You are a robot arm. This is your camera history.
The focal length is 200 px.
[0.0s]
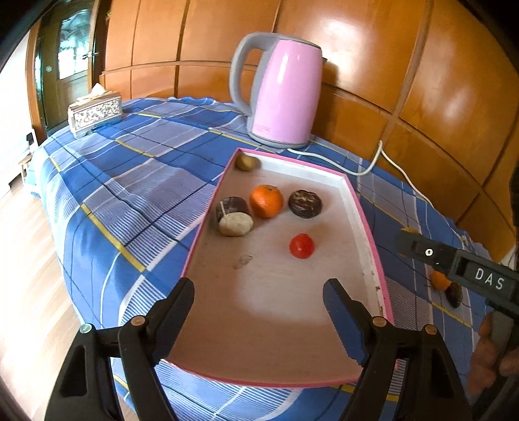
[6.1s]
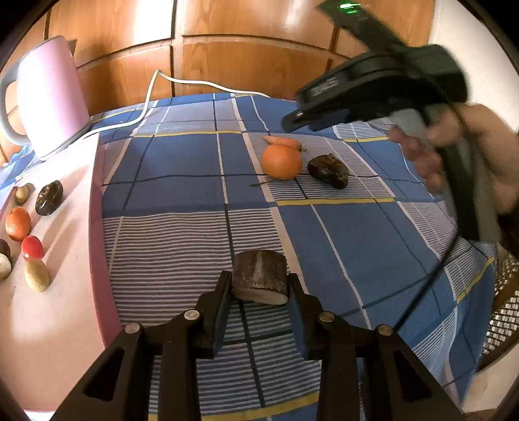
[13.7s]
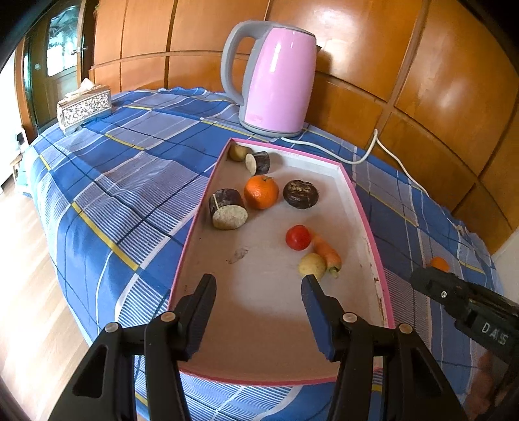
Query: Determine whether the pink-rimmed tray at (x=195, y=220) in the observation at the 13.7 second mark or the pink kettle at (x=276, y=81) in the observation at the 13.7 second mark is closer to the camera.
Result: the pink-rimmed tray
